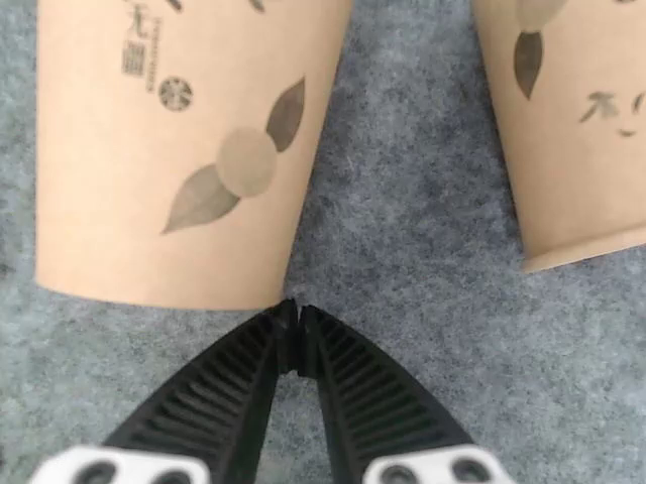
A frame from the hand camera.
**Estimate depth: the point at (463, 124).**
about 15 centimeters

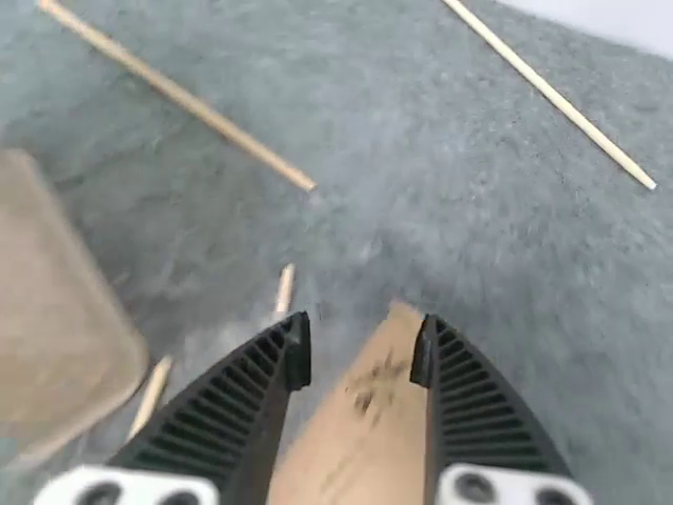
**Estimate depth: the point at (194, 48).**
about 29 centimeters

